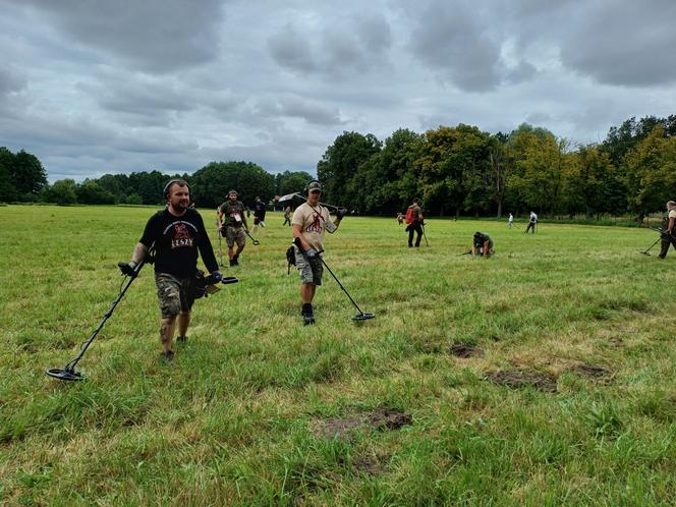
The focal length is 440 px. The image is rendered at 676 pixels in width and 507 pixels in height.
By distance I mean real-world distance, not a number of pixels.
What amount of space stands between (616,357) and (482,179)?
6812cm

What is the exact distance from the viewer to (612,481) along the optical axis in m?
2.83

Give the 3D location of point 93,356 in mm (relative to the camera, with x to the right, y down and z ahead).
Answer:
(-2958, 1248, 5332)

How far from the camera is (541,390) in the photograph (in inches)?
171

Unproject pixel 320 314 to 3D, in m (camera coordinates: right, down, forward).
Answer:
(-0.31, 1.04, 7.57)

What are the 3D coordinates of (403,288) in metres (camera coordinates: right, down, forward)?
(1.41, 0.75, 9.48)

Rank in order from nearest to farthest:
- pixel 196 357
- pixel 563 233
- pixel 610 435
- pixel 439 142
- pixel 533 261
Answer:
pixel 610 435
pixel 196 357
pixel 533 261
pixel 563 233
pixel 439 142

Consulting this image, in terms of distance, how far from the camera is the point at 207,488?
2.84 meters

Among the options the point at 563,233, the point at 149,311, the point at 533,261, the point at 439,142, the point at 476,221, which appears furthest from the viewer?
the point at 439,142

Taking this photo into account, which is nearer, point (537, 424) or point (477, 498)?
point (477, 498)

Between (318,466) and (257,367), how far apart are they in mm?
1991

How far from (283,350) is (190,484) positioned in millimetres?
2677

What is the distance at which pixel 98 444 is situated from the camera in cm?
347

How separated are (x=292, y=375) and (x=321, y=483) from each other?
6.21 ft

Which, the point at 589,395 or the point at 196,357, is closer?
the point at 589,395

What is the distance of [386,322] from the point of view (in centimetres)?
688

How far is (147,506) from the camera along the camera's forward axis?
270cm

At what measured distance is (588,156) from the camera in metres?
61.9

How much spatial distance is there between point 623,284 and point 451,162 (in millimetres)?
63015

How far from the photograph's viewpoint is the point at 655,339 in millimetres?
5922

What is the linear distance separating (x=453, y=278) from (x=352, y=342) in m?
5.66

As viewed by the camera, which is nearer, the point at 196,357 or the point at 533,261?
the point at 196,357

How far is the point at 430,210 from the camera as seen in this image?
77.3 m
